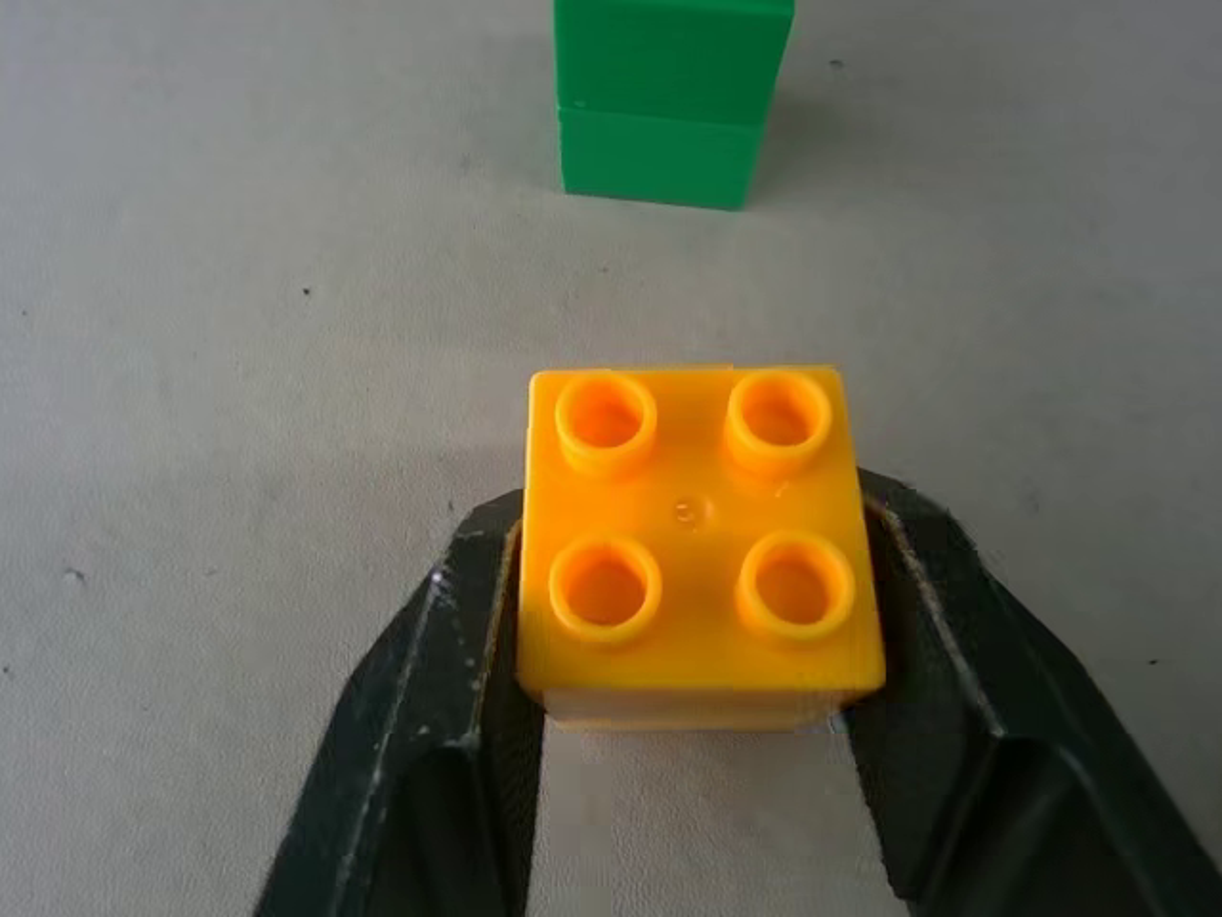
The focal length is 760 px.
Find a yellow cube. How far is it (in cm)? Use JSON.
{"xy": [697, 543], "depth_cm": 7.5}
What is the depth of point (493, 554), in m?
0.078
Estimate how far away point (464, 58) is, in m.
0.145
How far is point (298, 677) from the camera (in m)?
0.103
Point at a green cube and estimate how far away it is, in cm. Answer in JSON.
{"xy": [671, 106], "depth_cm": 11.4}
